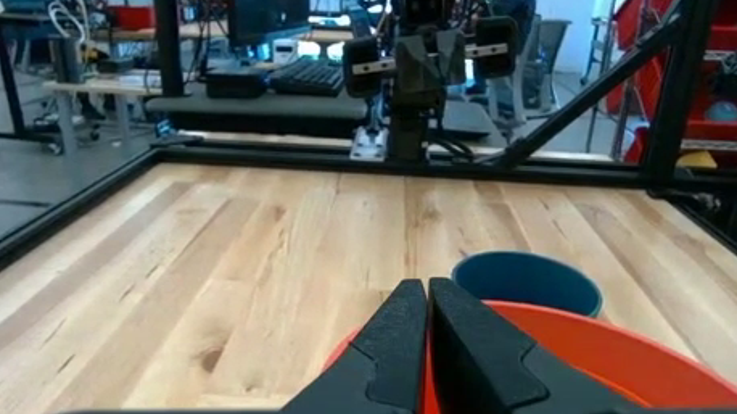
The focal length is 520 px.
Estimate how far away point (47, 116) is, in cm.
385.1
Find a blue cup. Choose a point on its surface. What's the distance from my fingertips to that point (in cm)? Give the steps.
Where the fingertips would meet: pixel (429, 304), depth ≈ 11.0 cm
Blue cup: pixel (517, 277), depth ≈ 31.5 cm
Ahead = object depth - fingertip depth = 31.5 - 11.0 = 20.5 cm
Right of the fingertips ≈ 7.2 cm
Down from the fingertips ≈ 2.0 cm
Total distance = √(ahead² + right² + down²) = √(20.5² + 7.2² + 2.0²) = 21.8 cm
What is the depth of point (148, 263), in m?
0.490
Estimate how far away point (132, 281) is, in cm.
45.8
